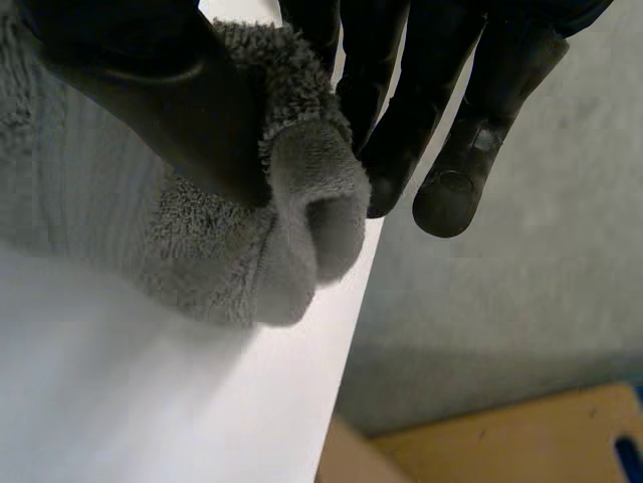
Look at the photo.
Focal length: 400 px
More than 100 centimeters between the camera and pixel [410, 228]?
No
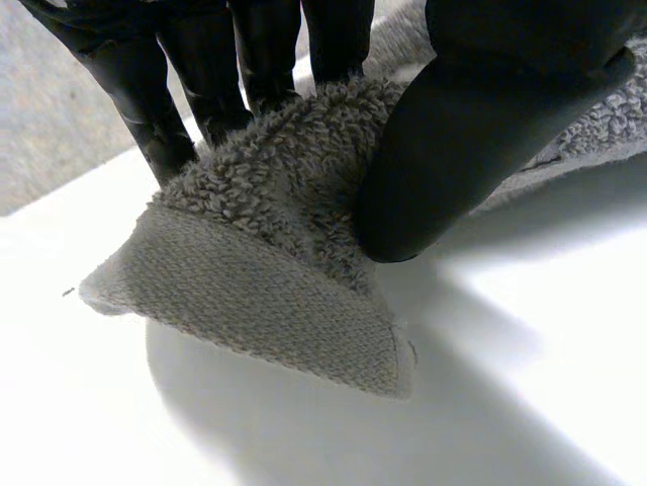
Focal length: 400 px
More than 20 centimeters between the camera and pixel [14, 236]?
Yes
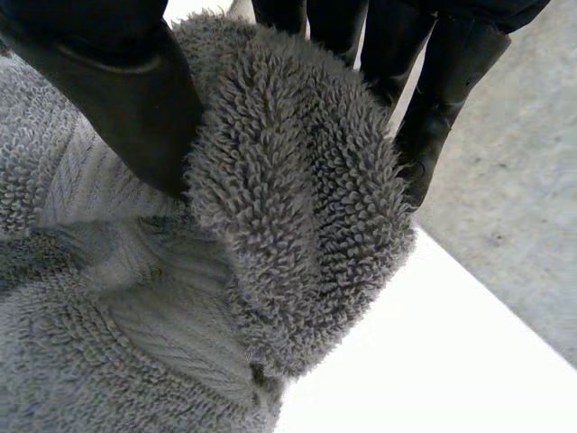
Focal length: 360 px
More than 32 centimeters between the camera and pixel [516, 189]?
Yes
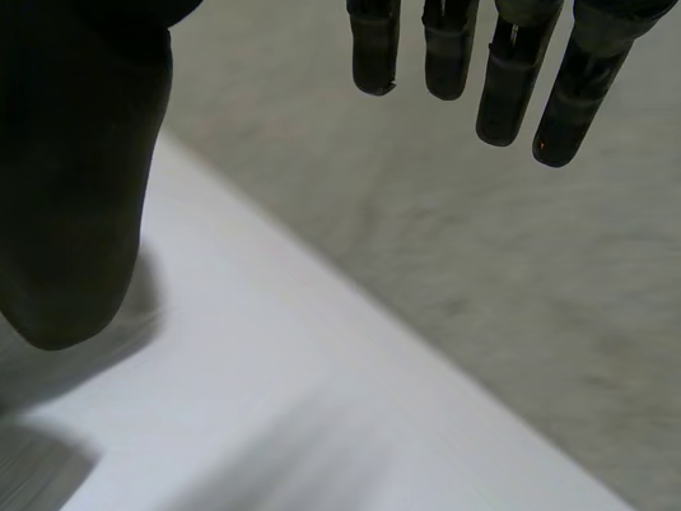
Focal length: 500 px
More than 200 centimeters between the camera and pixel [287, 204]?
No
